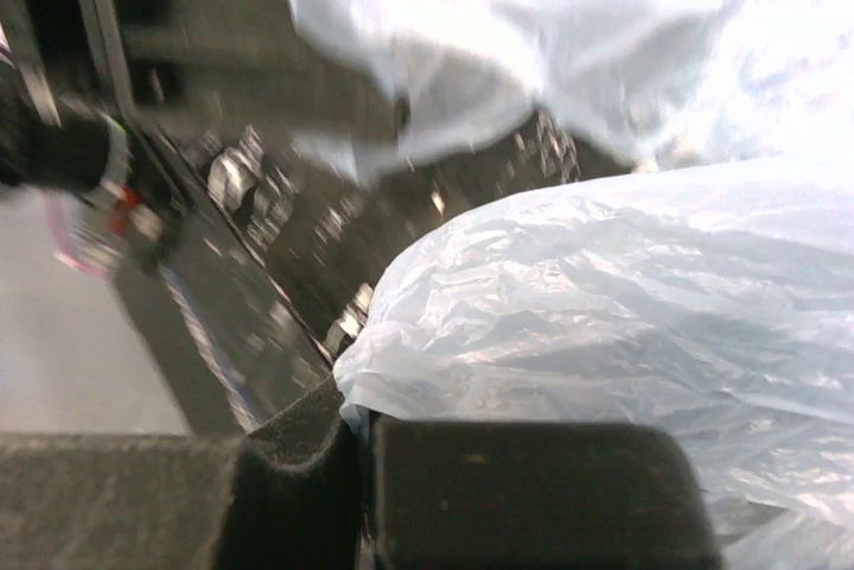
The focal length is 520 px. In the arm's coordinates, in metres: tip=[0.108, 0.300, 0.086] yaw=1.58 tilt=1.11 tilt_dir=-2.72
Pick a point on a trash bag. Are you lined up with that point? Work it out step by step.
Trash bag: pixel (673, 302)
Going straight down, the gripper lands at: (491, 346)
Error right in the picture ≈ 0.071 m
Error up in the picture ≈ 0.013 m
Picture right, in the arm's axes = (cos(yaw), sin(yaw)) = (cos(1.58), sin(1.58)) = (-0.009, 1.000)
Picture up, in the arm's axes = (-sin(yaw), cos(yaw)) = (-1.000, -0.009)
Move = error right * picture right + error up * picture up = 0.071 * (-0.009, 1.000) + 0.013 * (-1.000, -0.009) = (-0.014, 0.071) m
Target = tip + move = (0.108, 0.300) + (-0.014, 0.071) = (0.094, 0.371) m
Distance to move = sqrt((-0.014)^2 + 0.071^2) = 0.072 m
Lined up (within 0.02 m)? 0.072 >= 0.02, so no
